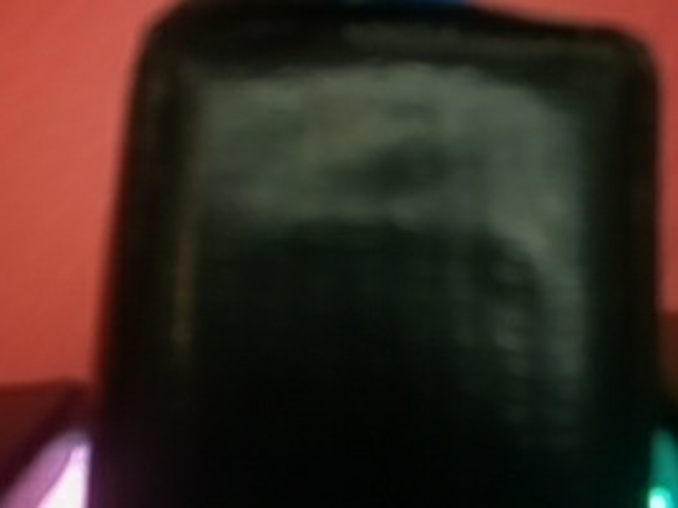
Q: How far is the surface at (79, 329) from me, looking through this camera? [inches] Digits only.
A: 7.2
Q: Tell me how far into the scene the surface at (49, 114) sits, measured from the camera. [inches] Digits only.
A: 7.1
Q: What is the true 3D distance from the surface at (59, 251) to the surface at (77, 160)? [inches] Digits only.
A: 0.8
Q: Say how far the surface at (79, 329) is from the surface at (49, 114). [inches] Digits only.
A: 1.9
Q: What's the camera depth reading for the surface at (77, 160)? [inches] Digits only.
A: 7.1
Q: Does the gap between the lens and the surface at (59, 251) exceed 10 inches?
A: No.
